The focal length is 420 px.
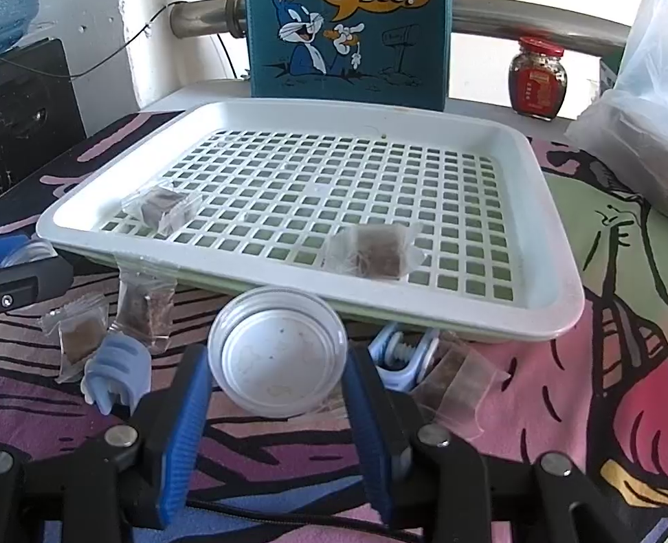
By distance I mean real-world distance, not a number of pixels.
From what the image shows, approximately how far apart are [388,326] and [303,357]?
0.07m

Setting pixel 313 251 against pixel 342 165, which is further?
pixel 342 165

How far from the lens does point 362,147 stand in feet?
1.16

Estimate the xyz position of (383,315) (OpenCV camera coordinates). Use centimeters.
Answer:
(2.0, 1.8, 17.2)

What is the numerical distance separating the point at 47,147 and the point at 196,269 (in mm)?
455

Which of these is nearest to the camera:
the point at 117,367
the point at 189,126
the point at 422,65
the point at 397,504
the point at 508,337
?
the point at 397,504

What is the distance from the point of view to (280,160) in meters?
0.33

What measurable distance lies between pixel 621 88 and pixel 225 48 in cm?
68.3

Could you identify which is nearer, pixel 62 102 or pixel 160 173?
pixel 160 173

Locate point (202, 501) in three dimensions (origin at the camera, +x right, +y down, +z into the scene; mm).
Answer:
(-46, 88, 137)

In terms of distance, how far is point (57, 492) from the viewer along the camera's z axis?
6.0 cm

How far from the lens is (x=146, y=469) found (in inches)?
2.77

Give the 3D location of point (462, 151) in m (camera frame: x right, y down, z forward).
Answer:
(0.116, -0.103, 0.352)

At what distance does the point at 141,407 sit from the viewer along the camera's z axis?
0.285 feet

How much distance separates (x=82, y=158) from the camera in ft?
1.25

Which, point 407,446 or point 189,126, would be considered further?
point 189,126

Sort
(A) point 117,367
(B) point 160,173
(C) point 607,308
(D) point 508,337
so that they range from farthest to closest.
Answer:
(B) point 160,173 > (C) point 607,308 > (D) point 508,337 > (A) point 117,367

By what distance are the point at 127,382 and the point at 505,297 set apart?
0.18 metres

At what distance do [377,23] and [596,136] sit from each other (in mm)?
281

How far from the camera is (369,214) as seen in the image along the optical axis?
0.27m

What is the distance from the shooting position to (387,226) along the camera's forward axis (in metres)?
0.22

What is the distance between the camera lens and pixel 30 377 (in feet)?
0.56

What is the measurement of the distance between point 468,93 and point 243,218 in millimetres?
1441
